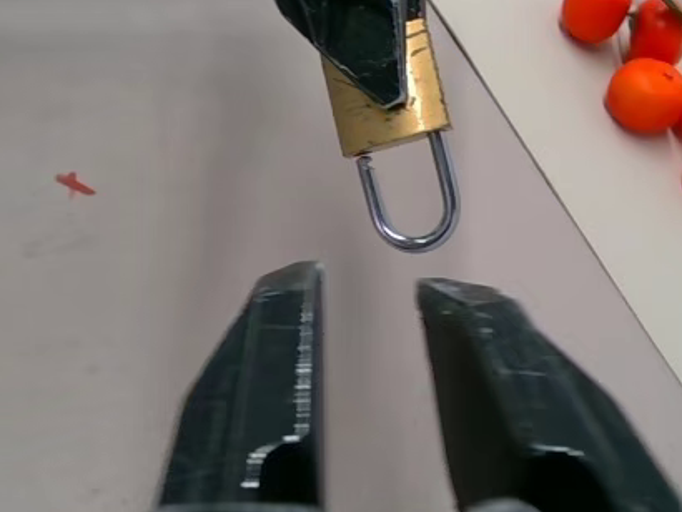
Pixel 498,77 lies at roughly 352mm from the camera.
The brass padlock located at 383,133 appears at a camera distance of 130mm.
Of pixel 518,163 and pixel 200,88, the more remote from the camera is pixel 518,163.
